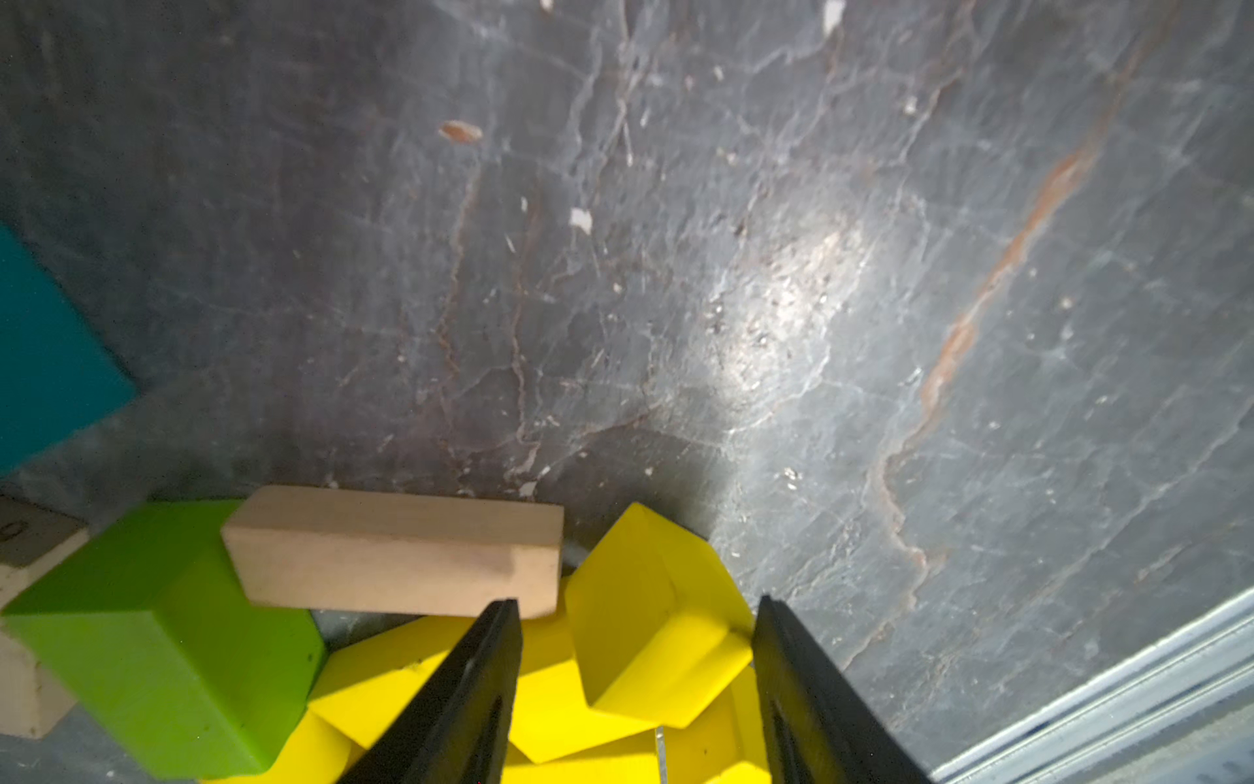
Input: How much is the width of the tan block at pixel (394, 548), in millimetres?
Output: 27 mm
Input: What is the depth value of the table at pixel (814, 270), in millimetres?
Output: 88 mm
Input: Please, the length of the tan block at pixel (394, 548), in millimetres?
Output: 73 mm
Input: Now find how far the table at pixel (814, 270) is from the tilted yellow block at pixel (650, 612). I need it in millimetres.
Output: 73 mm
Input: depth from camera for the tan block at pixel (394, 548)
I need it in millimetres.
Output: 97 mm
Input: Estimate how far from the lens the tilted yellow block at pixel (650, 612) is. I need it in millimetres.
Output: 89 mm
